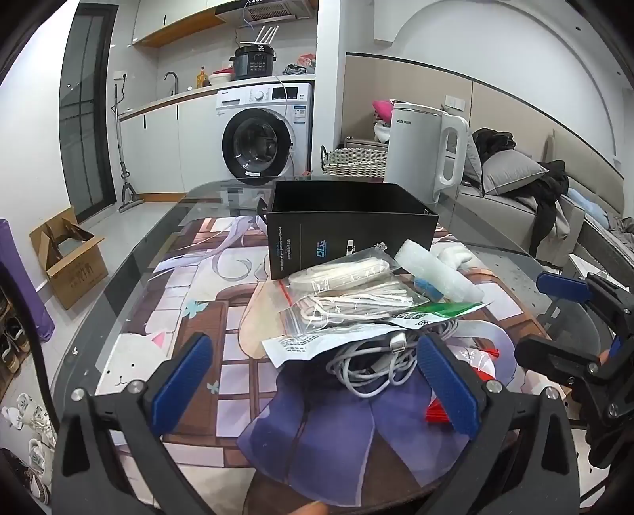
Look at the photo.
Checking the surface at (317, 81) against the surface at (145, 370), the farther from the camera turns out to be the surface at (317, 81).
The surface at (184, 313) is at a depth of 0.202 m.
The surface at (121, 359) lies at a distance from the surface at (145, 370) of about 0.031 m.
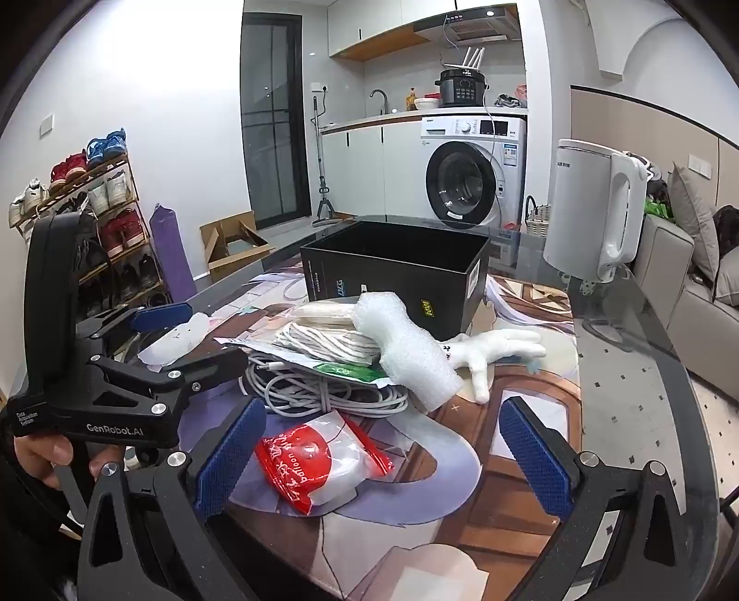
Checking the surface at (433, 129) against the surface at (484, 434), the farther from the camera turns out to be the surface at (433, 129).
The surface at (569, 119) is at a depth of 1.087 m.
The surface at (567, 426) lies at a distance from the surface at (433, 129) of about 1.613 m.
